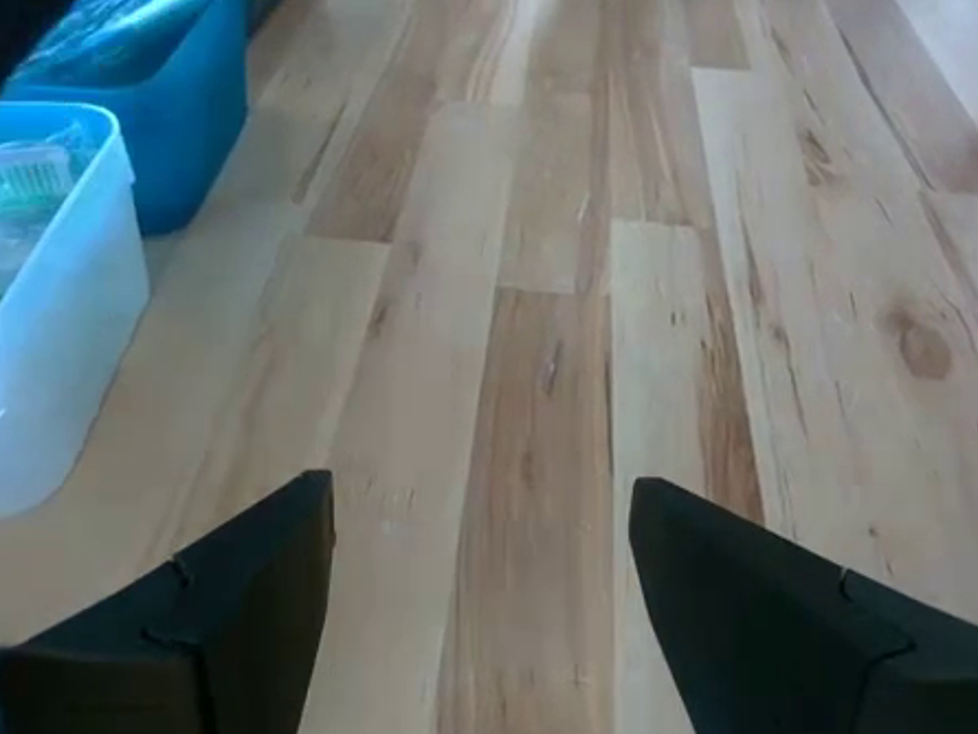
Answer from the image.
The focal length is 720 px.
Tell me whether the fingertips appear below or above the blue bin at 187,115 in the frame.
Below.
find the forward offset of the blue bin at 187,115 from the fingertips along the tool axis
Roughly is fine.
19 cm.
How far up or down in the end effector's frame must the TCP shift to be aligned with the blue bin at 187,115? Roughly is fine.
6 cm up.
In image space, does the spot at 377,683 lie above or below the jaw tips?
Below.
